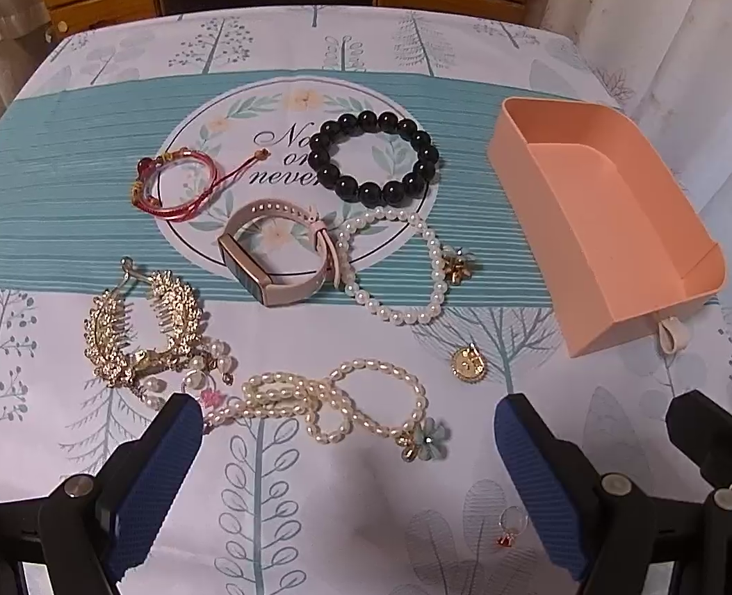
Query: Camera distance of the spot at pixel (x=224, y=295), in cm? Just the number.
Result: 23.3
Query: Camera distance of the spot at pixel (x=619, y=341), in cm? Just the number.
Result: 22.7
Query: Camera distance of the spot at pixel (x=254, y=556), in cm? Just the number.
Result: 17.0
Query: Camera distance of the spot at pixel (x=160, y=187), in cm? Just the number.
Result: 26.7
Query: Camera distance of the spot at pixel (x=653, y=149), in cm? Just the number.
Result: 26.3
Query: Camera distance of the spot at pixel (x=551, y=73), in cm? Just the number.
Result: 38.2
